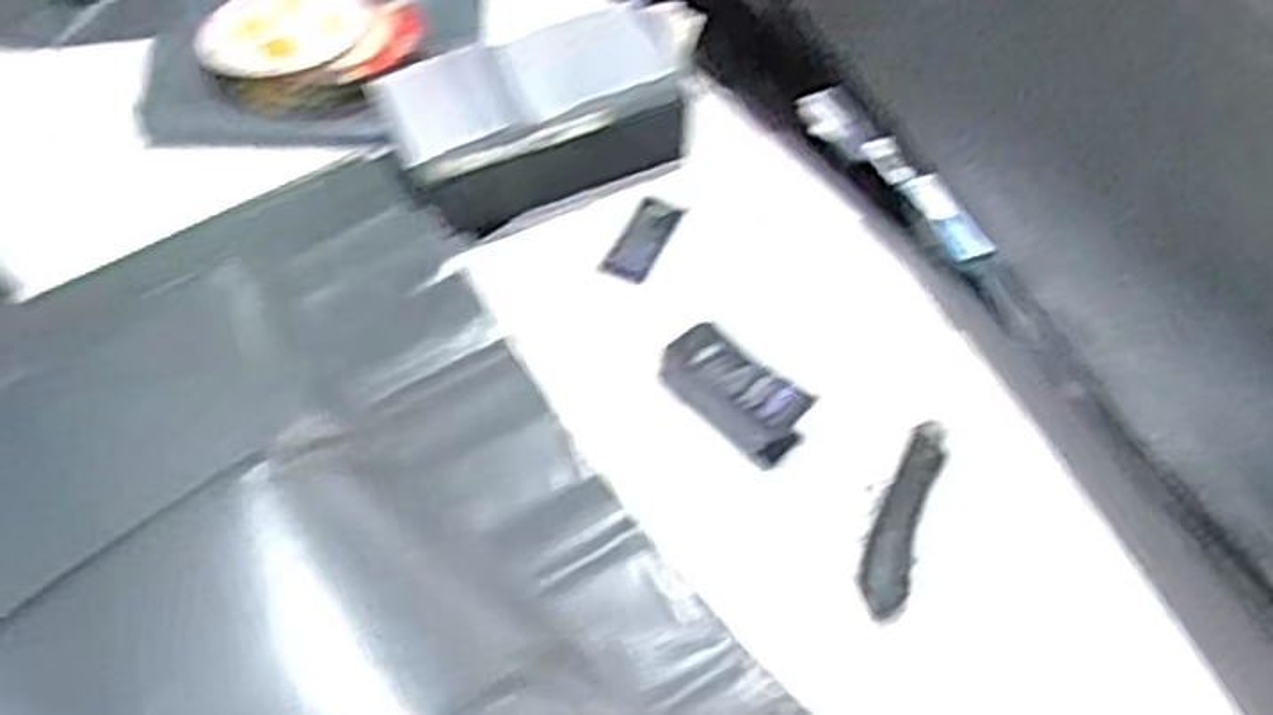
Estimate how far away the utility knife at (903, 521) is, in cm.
70.3
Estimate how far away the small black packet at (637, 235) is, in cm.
84.4
